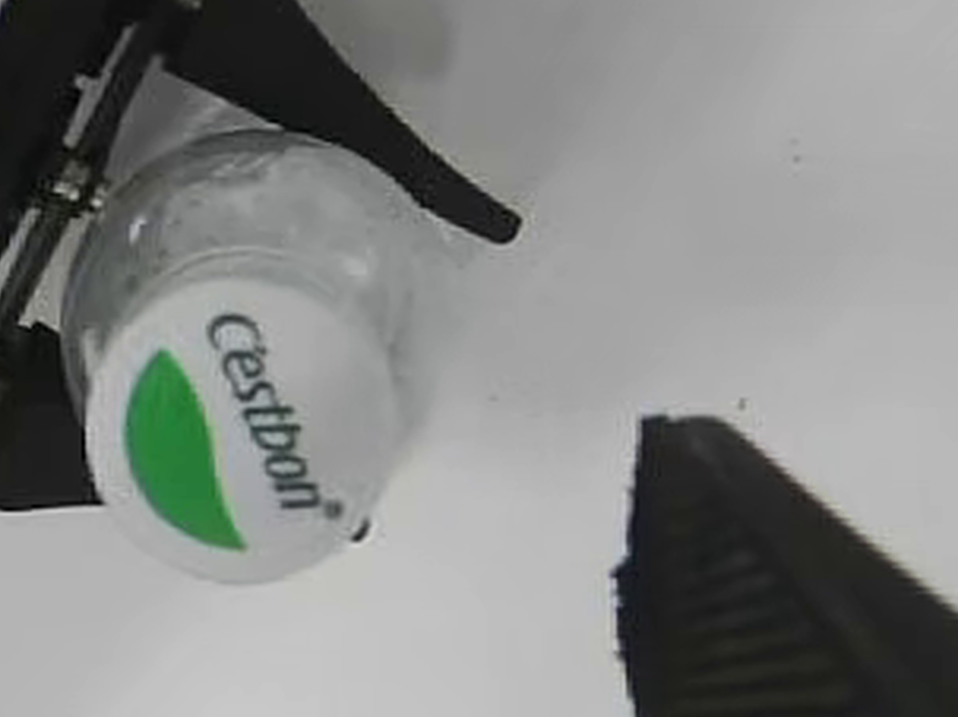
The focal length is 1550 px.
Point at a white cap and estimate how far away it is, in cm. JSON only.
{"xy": [245, 415], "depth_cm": 15.8}
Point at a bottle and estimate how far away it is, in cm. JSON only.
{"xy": [260, 282], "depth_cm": 16.0}
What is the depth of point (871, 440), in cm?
32.9
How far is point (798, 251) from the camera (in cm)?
32.7
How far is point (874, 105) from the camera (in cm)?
32.5
